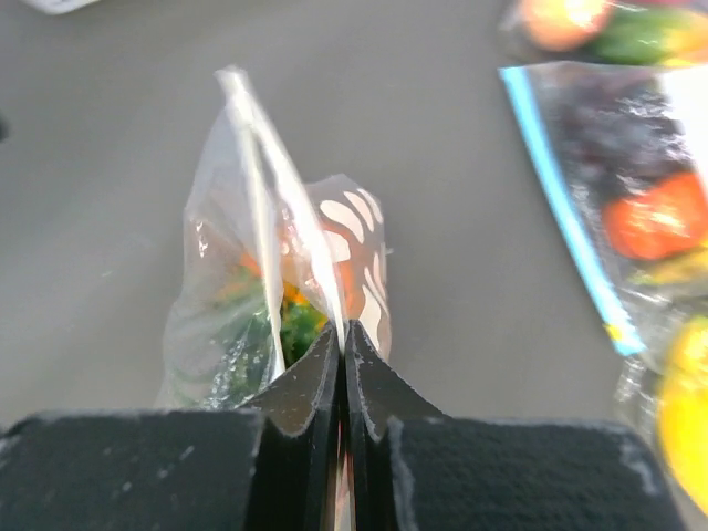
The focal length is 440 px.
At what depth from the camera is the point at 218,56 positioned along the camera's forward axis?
397 millimetres

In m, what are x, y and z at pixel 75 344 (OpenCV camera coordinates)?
(-0.229, 0.062, 0.354)

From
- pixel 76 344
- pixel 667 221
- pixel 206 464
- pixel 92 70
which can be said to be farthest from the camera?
pixel 92 70

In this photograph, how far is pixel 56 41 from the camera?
1.280 ft

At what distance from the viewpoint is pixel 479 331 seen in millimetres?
370

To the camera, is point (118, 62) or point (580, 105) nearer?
point (580, 105)

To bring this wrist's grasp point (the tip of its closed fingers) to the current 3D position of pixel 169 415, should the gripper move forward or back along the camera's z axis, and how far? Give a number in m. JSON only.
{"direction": "back", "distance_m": 0.116}

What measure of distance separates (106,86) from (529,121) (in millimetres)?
380

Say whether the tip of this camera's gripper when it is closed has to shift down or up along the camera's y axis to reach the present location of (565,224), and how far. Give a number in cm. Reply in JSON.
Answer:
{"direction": "up", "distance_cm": 5.8}

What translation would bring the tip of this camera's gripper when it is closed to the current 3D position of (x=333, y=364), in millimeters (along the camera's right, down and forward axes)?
(-1, 2, -47)

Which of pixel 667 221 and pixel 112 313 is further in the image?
pixel 112 313

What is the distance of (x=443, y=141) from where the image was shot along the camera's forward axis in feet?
1.293

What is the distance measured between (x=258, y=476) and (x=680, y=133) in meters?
0.376

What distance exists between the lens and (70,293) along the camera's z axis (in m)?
0.359

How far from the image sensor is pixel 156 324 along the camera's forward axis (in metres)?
0.358

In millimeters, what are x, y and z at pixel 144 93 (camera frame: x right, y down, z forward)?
(-189, -159, 388)

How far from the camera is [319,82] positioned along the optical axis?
1.305 ft

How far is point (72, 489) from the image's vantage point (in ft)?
0.097

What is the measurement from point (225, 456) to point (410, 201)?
0.366 meters

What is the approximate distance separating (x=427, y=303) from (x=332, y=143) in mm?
166

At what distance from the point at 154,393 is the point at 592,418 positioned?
366 millimetres

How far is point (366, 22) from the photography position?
409 mm

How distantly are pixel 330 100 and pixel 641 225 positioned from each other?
0.918 feet

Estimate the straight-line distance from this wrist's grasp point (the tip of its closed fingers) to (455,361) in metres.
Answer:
0.241

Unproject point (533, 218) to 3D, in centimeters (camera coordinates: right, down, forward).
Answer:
(16.1, -4.5, 38.6)

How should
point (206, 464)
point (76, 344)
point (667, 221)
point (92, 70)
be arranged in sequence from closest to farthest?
point (206, 464) → point (667, 221) → point (76, 344) → point (92, 70)

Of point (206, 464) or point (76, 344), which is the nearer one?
point (206, 464)
